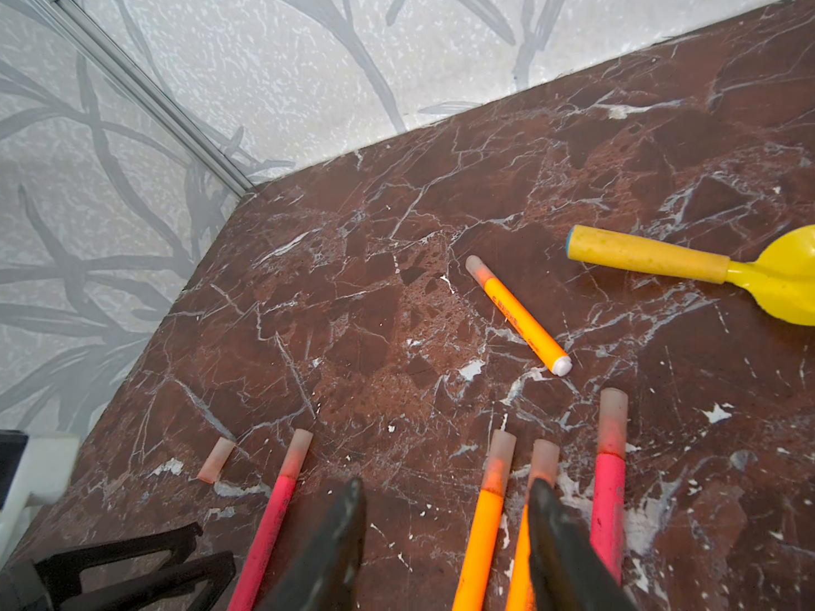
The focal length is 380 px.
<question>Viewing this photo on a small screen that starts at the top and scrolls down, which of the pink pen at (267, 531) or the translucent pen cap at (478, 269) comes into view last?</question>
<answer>The pink pen</answer>
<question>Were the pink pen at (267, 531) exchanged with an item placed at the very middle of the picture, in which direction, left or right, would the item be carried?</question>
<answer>Left</answer>
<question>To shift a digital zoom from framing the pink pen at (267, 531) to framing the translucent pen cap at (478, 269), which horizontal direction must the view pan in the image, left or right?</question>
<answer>Right</answer>
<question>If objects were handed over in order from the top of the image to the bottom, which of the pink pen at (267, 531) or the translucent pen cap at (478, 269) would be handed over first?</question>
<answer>The translucent pen cap</answer>
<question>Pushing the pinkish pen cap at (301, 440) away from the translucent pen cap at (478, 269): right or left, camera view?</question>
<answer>Left</answer>
